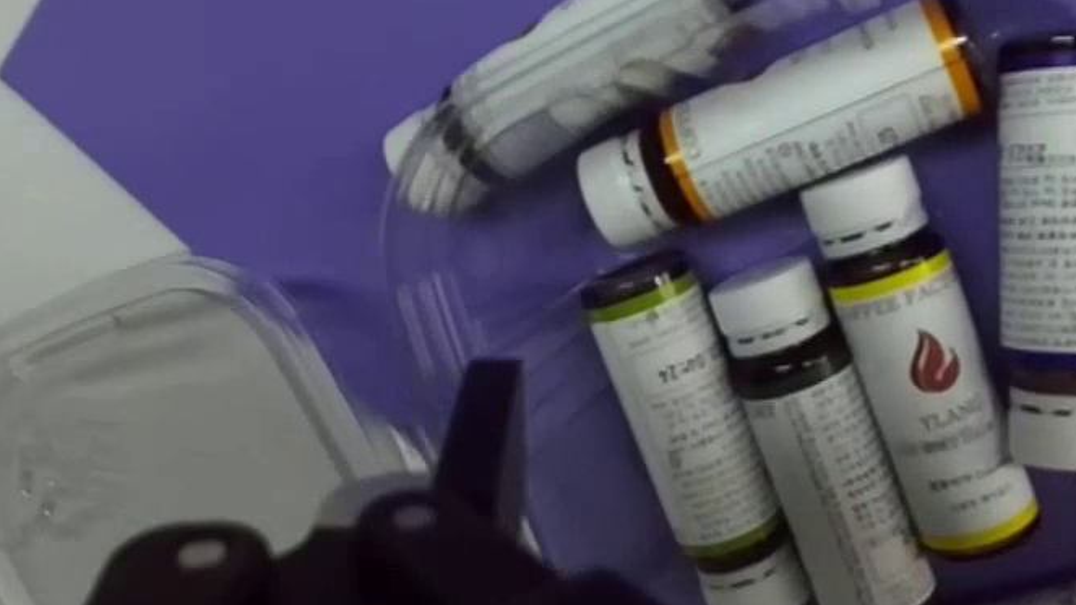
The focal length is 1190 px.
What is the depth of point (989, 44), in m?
0.224
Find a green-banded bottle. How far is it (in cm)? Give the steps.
Location: (688, 414)
Opposite edges: (645, 465), (747, 428)
Apparent size = sqrt((747 - 645)^2 + (465 - 428)^2) = 109 px
Real size: about 2.2 cm
Depth = focal length * real size / apparent size = 1190 * 2.2 / 109 = 24.0 cm
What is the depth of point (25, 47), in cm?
27.7
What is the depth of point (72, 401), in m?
0.296
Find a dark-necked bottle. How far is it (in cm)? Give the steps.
Location: (839, 480)
Opposite edges: (768, 476), (876, 433)
Apparent size = sqrt((876 - 768)^2 + (476 - 433)^2) = 116 px
Real size: about 2.3 cm
Depth = focal length * real size / apparent size = 1190 * 2.3 / 116 = 23.6 cm
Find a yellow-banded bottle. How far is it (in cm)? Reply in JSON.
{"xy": [921, 385], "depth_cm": 22.4}
